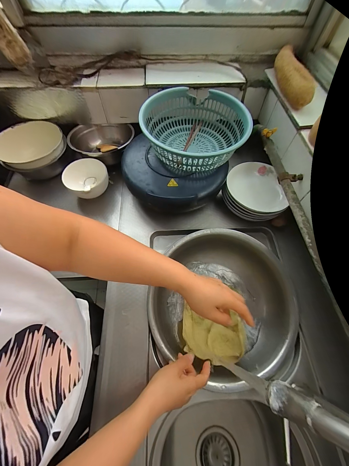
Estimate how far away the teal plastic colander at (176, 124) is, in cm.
51.5
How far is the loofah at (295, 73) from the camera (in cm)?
51.4
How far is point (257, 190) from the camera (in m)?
0.544
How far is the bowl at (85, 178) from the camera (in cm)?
58.1
